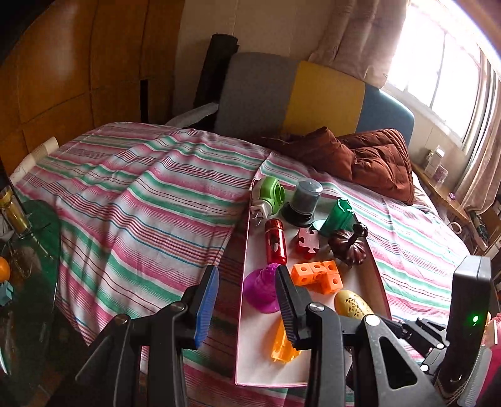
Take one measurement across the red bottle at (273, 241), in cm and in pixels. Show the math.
Actual size ≈ 2.5 cm
Edges: (266, 242), (285, 241)
Apparent size = √((285 - 266)² + (242 - 241)²) = 19 px
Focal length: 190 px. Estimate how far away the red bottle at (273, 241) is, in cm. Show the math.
Depth = focal length · actual size / apparent size = 190 · 2.5 / 19 = 25.0 cm
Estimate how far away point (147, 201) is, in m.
0.30
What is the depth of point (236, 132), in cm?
100.5
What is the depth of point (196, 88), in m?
1.11
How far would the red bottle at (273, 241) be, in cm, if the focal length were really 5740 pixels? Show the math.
Depth = focal length · actual size / apparent size = 5740 · 2.5 / 19 = 755.3 cm
